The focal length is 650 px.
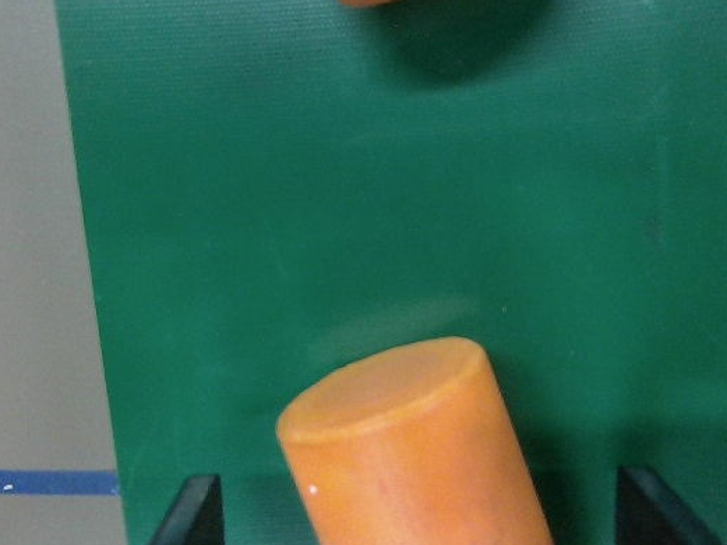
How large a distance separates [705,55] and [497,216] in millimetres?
53

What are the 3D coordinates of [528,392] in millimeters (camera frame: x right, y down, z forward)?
(37, 27, 149)

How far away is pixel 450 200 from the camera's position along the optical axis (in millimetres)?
142

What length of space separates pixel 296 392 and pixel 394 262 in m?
0.039

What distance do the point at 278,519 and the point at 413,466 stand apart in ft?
0.186

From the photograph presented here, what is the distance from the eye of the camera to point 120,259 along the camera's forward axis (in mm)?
152

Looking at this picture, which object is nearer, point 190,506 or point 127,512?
point 190,506

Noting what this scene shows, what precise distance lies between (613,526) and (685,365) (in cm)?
4.1

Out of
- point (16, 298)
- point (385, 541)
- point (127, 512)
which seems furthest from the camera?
point (16, 298)

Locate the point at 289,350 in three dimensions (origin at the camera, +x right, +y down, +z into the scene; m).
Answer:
(-0.017, 0.018, 0.153)

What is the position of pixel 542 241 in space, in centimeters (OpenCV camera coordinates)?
(3.9, -0.7, 14.2)

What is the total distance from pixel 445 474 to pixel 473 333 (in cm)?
3.6

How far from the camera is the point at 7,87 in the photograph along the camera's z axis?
220mm

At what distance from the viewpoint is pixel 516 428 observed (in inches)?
5.93

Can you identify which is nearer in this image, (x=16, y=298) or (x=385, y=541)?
(x=385, y=541)

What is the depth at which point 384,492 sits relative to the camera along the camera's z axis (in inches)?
4.80

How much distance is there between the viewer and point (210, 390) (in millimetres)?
157

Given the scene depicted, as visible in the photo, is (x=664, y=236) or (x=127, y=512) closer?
(x=664, y=236)

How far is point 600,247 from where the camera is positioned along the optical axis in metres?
0.140

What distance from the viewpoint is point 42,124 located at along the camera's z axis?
221 mm

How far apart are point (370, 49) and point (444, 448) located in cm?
8.3

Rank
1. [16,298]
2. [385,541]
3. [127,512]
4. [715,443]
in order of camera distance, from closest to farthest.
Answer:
[385,541]
[715,443]
[127,512]
[16,298]

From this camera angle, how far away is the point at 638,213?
0.452 feet
